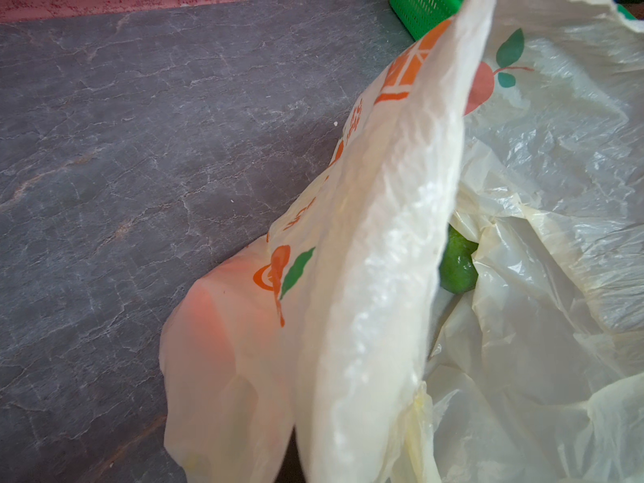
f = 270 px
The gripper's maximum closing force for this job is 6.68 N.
Need the farther of the green fruit located at (457, 264) and point (294, 23) from the camera. Reply in plain English.
=> Checking the green fruit located at (457, 264) against point (294, 23), the farther from the camera turns out to be point (294, 23).
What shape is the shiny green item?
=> Rounded, partly hidden
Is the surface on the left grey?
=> Yes, the surface on the left is grey.
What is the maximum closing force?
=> The maximum closing force is 6.68 N.
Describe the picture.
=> White plastic with orange and green printing lies on a grey, veined surface, with a shiny green item partly visible in its folds.
